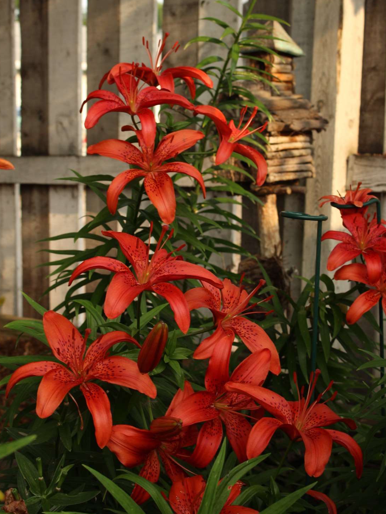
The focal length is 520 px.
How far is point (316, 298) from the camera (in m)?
0.722
